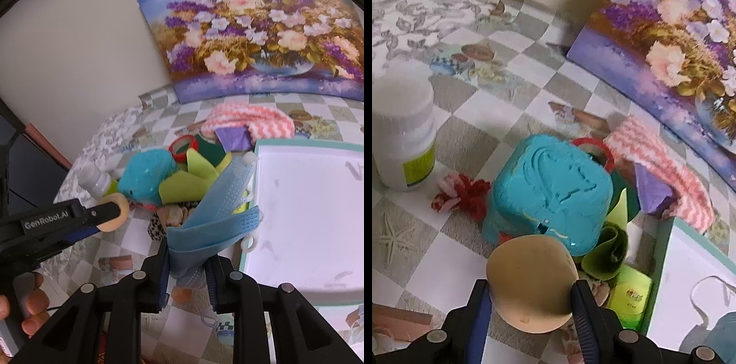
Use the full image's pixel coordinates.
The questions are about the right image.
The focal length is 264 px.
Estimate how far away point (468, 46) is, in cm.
33.4
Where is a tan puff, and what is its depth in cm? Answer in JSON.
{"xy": [530, 285], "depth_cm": 11.5}
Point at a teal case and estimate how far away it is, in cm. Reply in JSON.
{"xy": [551, 194], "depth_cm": 17.4}
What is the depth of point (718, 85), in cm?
32.2
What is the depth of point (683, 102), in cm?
37.1
